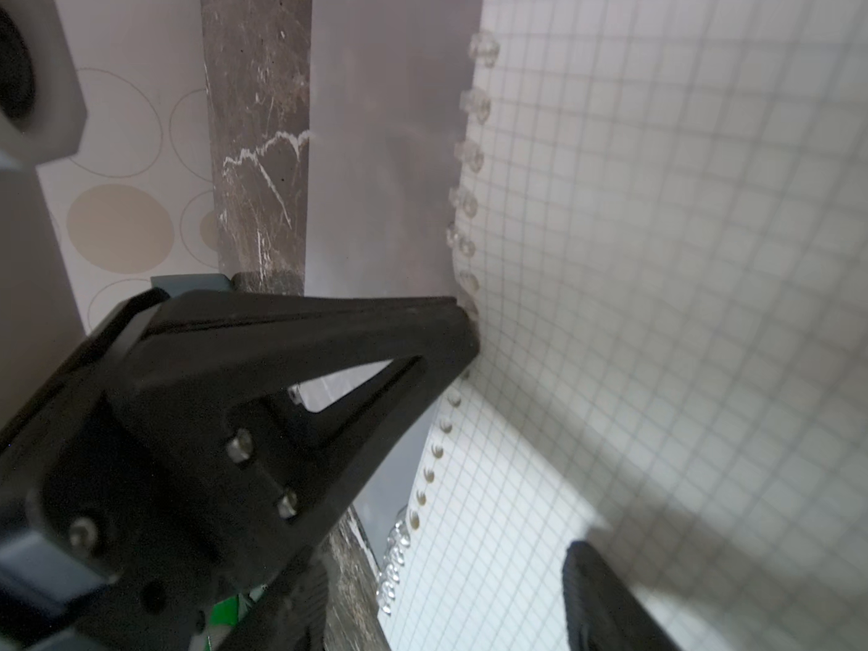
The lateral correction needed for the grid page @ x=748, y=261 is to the right.
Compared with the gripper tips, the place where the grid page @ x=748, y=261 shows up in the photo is higher.
